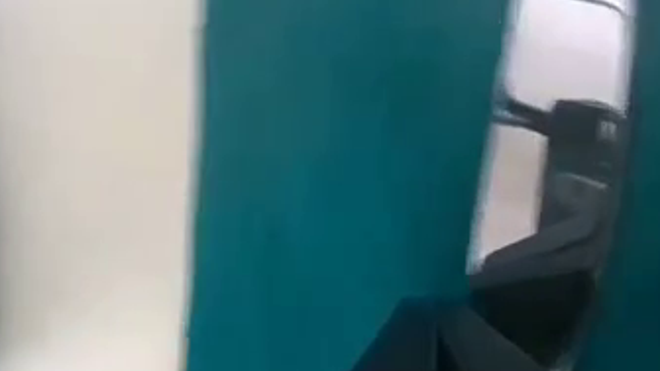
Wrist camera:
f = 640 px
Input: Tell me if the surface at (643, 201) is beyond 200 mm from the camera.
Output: no
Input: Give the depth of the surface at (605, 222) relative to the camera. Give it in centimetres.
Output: approx. 9.3 cm
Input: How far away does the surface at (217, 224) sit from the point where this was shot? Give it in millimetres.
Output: approx. 143 mm
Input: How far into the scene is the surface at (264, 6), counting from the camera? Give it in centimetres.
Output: approx. 12.3 cm
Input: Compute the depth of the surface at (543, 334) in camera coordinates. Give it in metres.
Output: approx. 0.101 m
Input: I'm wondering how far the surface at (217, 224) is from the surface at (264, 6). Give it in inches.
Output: approx. 1.9 in
